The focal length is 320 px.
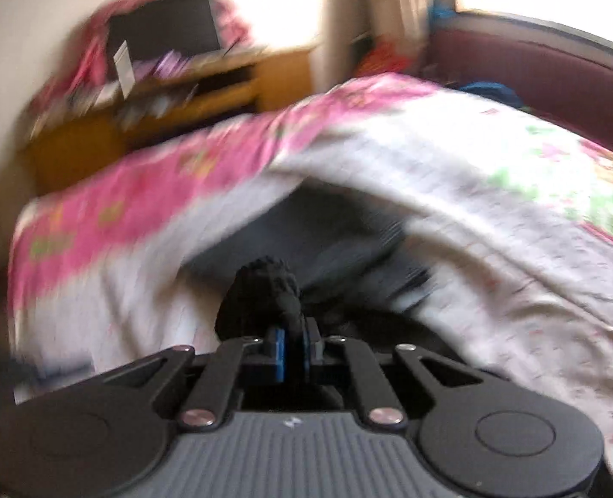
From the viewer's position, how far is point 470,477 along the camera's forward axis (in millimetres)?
37

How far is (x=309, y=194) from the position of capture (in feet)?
1.482

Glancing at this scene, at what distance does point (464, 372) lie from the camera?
69 millimetres

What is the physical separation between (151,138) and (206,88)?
34.8 cm

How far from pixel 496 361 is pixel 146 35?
65.89 inches

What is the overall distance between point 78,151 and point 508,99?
2.063m

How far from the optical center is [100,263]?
0.441 m

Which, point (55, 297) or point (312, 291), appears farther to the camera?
point (55, 297)

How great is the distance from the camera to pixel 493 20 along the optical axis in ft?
4.562

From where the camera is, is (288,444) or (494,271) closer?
(288,444)

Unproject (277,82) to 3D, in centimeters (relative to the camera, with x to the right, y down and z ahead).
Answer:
(-12.9, -75.9, 130.6)

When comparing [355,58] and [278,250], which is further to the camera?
[355,58]

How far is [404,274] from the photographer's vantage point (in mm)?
313

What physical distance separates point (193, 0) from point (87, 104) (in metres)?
0.764

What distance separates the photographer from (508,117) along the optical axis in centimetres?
81.3

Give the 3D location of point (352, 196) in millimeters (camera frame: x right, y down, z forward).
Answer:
(60, -69, 409)

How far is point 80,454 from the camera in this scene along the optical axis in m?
0.037

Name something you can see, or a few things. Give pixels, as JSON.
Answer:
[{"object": "pants", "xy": [270, 290]}]
